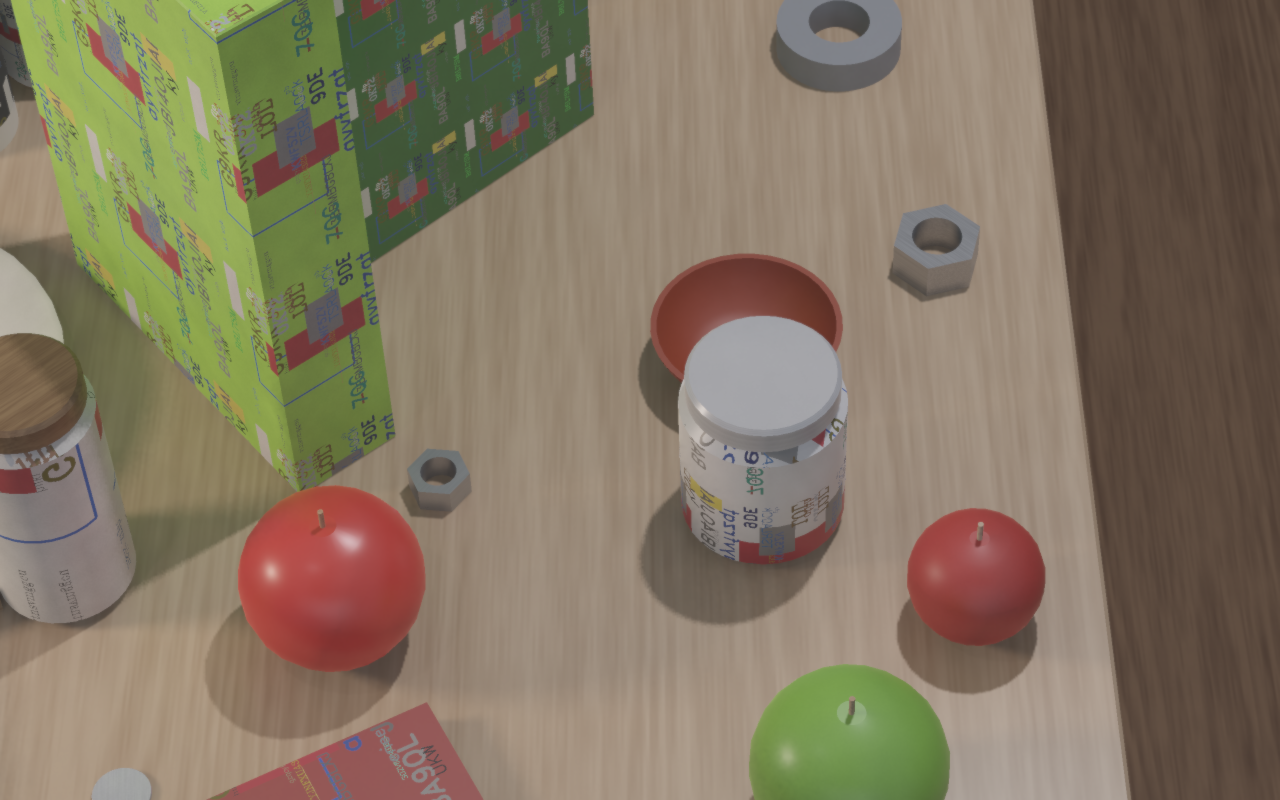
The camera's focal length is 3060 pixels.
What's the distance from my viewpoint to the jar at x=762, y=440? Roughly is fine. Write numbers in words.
four feet
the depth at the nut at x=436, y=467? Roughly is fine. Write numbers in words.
five feet
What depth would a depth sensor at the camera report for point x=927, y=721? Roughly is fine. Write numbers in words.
four feet
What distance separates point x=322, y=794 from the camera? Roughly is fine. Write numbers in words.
four feet
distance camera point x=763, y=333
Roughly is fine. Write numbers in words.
four feet
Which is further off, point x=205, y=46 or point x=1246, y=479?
point x=1246, y=479
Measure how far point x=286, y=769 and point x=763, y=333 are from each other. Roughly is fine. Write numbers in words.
one foot
